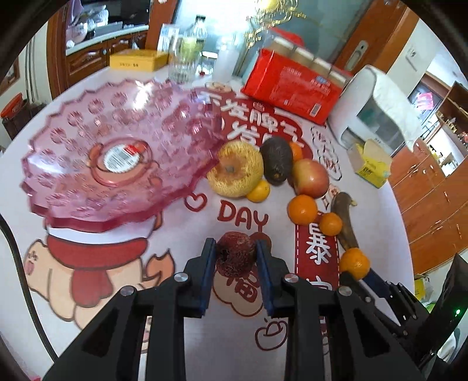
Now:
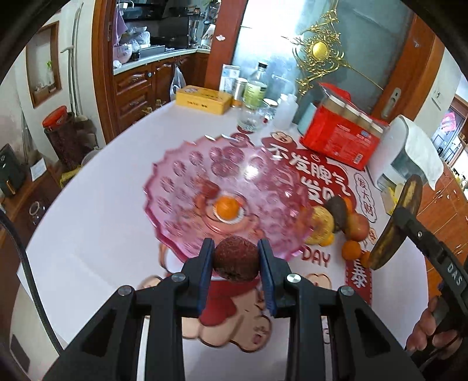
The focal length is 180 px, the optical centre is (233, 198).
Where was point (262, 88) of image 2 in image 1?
[198, 41]
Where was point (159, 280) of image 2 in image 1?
[41, 244]
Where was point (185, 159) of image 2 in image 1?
[82, 108]
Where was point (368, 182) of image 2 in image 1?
[331, 138]
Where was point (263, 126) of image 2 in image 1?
[198, 78]
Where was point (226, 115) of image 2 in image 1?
[158, 71]
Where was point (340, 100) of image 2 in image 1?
[287, 43]
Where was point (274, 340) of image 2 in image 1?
hidden
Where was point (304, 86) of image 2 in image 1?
[251, 38]
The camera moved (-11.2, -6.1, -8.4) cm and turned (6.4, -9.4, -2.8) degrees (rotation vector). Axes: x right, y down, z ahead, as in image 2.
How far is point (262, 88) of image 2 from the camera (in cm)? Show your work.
Same point in image 1: (198, 41)
Lens distortion: too large to triangulate
Estimated depth ≈ 52.4 cm
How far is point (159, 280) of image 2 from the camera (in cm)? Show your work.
Same point in image 1: (41, 244)
Lens distortion: too large to triangulate
Estimated depth ≈ 23.5 cm
